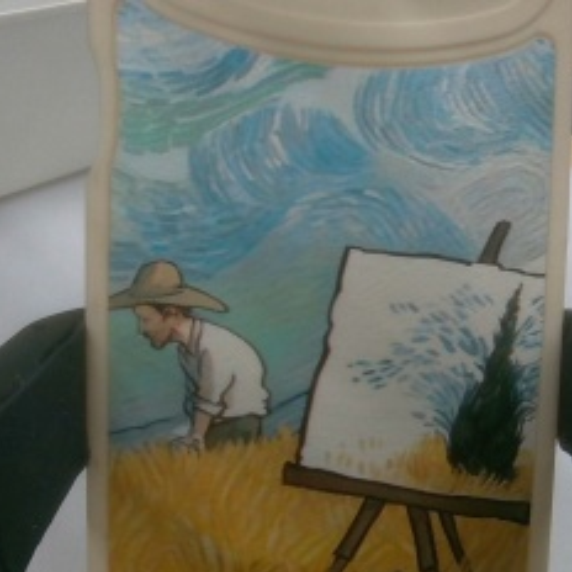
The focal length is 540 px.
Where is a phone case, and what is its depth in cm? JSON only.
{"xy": [331, 176], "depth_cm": 7.5}
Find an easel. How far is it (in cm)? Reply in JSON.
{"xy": [378, 494], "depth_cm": 7.7}
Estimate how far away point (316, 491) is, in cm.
7.6
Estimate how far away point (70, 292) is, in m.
0.25
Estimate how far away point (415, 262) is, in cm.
7.6
